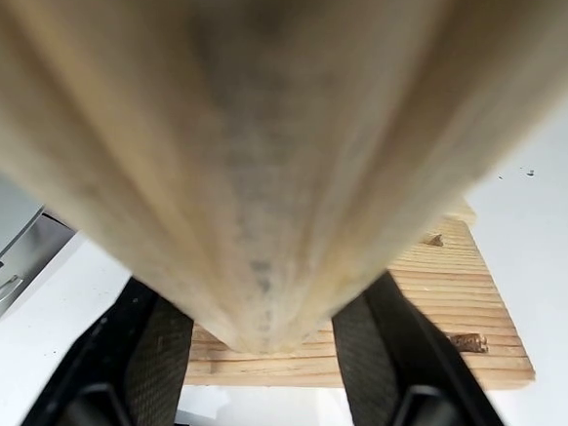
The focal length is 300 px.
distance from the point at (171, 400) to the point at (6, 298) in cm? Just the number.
17.3
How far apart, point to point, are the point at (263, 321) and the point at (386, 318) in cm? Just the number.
2.9
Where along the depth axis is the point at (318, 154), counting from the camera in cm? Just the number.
4.3
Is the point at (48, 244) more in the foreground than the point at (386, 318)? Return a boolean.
false
